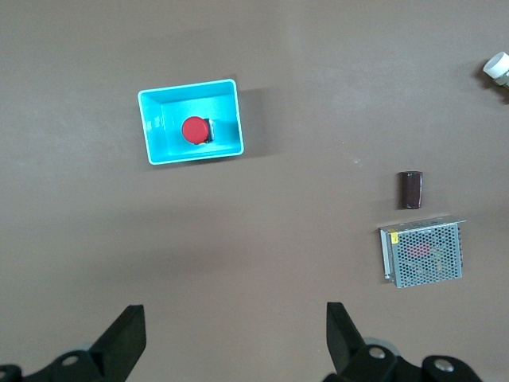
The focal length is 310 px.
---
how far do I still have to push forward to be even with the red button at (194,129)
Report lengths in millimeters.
290
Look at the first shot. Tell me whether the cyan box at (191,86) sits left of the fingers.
yes
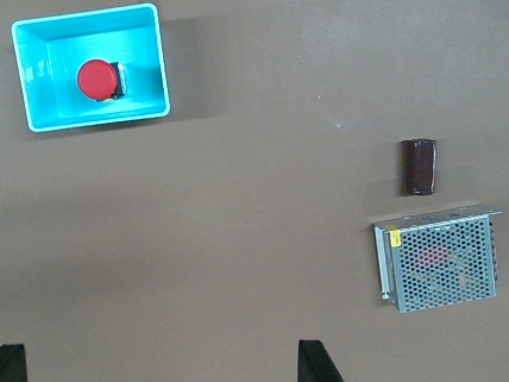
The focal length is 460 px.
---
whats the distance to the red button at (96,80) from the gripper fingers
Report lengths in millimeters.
332
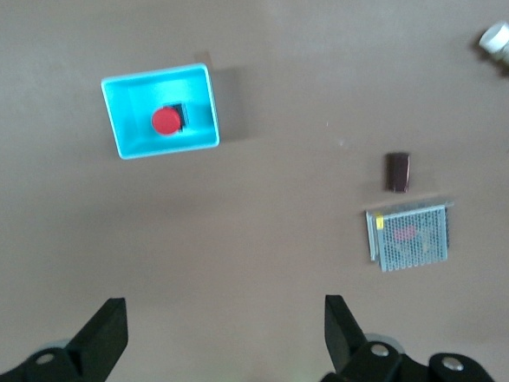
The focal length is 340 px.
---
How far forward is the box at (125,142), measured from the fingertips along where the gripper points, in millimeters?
331
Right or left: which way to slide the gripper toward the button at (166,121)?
left
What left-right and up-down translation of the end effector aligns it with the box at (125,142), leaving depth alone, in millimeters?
left 170; up 84
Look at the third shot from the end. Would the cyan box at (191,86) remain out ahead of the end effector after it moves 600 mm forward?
no
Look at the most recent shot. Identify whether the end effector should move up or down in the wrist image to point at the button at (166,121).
up
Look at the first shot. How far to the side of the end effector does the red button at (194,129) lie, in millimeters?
left 80
